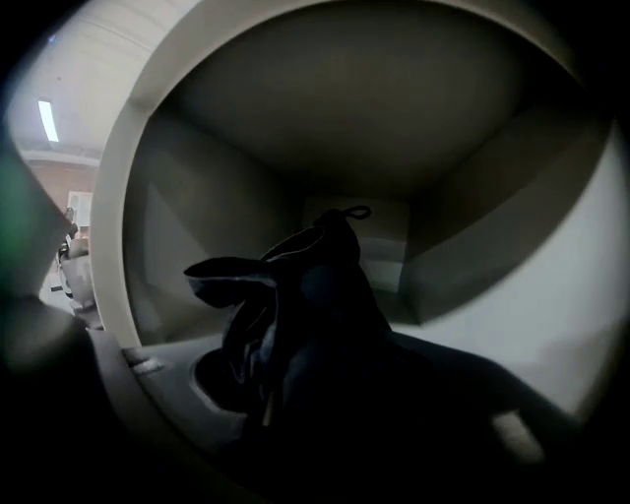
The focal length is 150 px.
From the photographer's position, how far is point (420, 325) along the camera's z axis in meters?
0.194

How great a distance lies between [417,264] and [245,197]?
32.8cm

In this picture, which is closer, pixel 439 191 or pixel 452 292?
pixel 452 292

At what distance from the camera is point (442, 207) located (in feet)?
0.577

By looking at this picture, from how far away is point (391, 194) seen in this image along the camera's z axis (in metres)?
0.288

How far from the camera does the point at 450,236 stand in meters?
0.154

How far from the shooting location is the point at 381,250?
0.360 metres

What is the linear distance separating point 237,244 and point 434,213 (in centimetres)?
31.8

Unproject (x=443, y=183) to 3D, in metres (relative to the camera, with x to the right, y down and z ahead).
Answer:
(0.189, -0.100, 0.170)

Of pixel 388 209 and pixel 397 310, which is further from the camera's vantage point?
pixel 388 209

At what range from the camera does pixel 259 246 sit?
10.10 inches

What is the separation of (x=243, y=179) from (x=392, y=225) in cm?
33.6

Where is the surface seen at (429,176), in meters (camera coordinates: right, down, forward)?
(0.166, -0.108, 0.173)

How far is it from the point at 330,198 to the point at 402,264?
0.251 m

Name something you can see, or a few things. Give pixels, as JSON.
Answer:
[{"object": "dark folded umbrella", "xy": [316, 286]}]

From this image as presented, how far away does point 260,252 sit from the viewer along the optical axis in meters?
0.259

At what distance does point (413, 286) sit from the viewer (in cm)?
25.5

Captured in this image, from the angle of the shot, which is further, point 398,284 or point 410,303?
point 398,284
